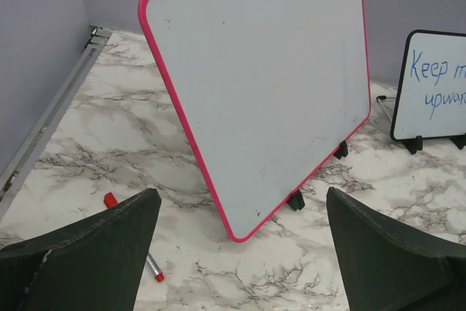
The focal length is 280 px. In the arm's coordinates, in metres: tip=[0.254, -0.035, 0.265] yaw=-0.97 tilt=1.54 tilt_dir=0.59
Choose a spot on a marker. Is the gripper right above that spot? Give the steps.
Marker: at (109, 195)
Where the gripper would land: (202, 299)
Offset right in the picture: about -0.143 m
Offset up in the picture: about 0.126 m
Picture right, in the arm's axes = (cos(yaw), sin(yaw)) = (cos(-0.97), sin(-0.97)) = (0.565, -0.825)
Picture up, in the arm's axes = (-sin(yaw), cos(yaw)) = (0.825, 0.565)
Move = offset right * picture right + offset up * picture up = -0.143 * (0.565, -0.825) + 0.126 * (0.825, 0.565) = (0.023, 0.189) m
Goal = tip + move = (0.254, -0.035) + (0.023, 0.189) = (0.277, 0.154) m
Distance to move = sqrt(0.023^2 + 0.189^2) = 0.190 m
Lined up (within 0.02 m)? 0.190 >= 0.02, so no
